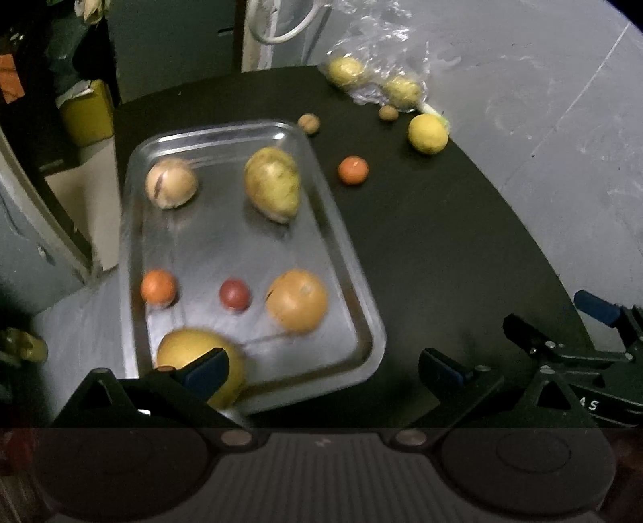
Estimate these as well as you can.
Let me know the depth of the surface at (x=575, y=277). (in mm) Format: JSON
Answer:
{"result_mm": 327}
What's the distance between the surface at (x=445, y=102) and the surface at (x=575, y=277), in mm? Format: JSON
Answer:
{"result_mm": 349}
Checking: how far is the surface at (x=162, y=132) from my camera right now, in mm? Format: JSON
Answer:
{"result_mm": 306}
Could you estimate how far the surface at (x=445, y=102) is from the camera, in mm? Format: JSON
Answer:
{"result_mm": 406}
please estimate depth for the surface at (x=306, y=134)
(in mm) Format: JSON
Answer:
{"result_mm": 327}
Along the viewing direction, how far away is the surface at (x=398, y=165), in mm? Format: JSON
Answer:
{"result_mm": 362}
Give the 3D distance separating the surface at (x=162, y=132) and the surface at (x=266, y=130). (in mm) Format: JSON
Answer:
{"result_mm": 139}
